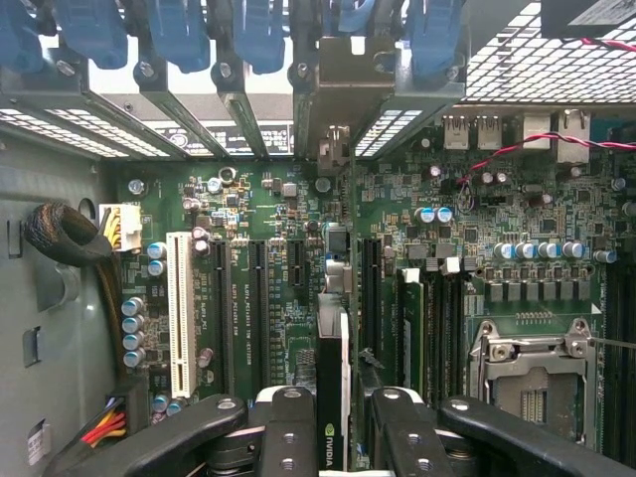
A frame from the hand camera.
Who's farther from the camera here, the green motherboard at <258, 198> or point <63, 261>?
The green motherboard at <258, 198> is further.
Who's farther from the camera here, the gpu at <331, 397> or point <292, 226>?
Point <292, 226> is further.
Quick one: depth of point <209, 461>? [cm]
Somewhere near 9.0 cm.
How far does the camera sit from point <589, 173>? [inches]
Its depth is about 8.7 in.
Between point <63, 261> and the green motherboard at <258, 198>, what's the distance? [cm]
Just about 9.7 cm.
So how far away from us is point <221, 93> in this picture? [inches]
Looks like 4.2 in.
